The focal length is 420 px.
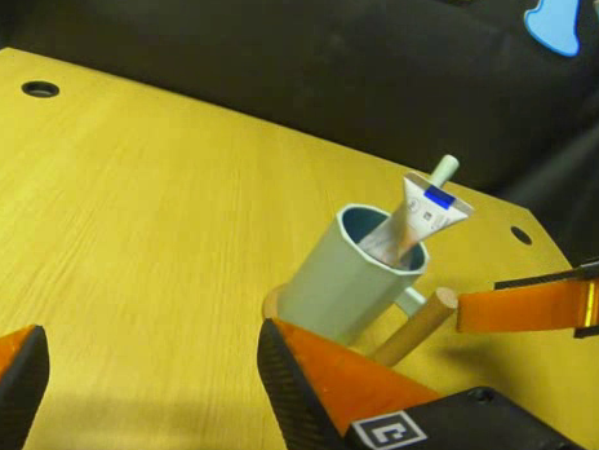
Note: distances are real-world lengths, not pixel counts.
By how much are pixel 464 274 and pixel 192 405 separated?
0.415 m

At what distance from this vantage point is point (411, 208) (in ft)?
0.703

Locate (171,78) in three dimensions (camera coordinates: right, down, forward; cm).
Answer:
(-19.2, -25.9, 58.1)

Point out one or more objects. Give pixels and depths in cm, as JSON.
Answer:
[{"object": "tube", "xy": [425, 211], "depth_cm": 21.1}]

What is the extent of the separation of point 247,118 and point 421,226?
49.5cm

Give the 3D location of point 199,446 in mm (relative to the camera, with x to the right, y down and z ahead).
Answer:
(-46, 157, 218)

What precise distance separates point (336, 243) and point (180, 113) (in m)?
0.406

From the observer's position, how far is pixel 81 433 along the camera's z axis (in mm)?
187

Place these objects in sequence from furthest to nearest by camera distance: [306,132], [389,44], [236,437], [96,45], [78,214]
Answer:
[306,132]
[389,44]
[96,45]
[78,214]
[236,437]

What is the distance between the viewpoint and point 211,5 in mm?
507

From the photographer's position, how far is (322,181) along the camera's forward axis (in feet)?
1.890

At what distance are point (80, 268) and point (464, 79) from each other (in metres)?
0.676

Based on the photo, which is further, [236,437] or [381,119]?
[381,119]

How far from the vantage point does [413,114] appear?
2.275 feet

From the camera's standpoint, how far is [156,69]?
565 mm

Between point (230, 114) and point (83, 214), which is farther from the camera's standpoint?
point (230, 114)

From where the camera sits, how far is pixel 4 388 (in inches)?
3.35

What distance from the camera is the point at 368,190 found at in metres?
0.617
